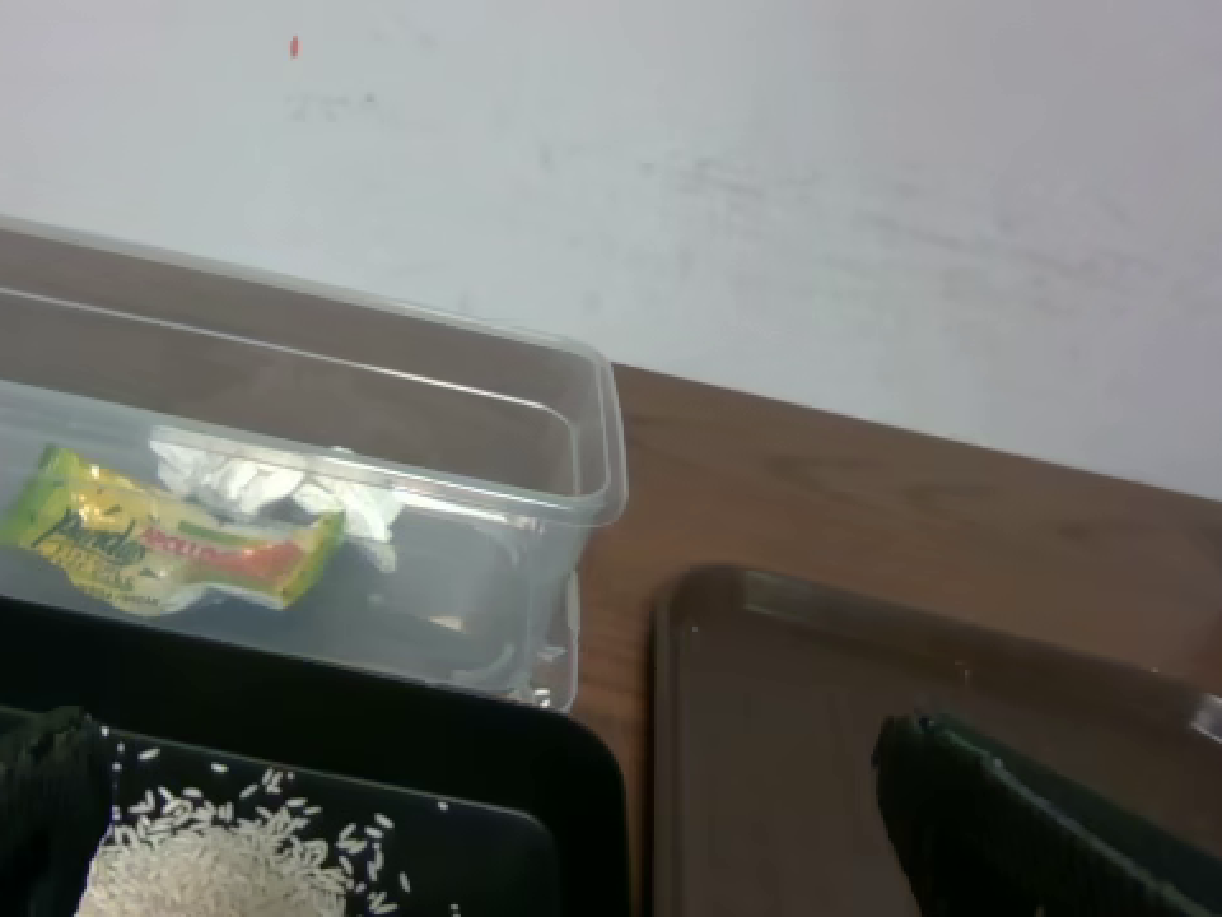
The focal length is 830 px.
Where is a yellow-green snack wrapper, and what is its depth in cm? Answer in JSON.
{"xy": [138, 546], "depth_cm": 28.2}
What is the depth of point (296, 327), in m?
0.363
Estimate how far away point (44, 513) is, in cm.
27.6
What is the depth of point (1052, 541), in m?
0.513
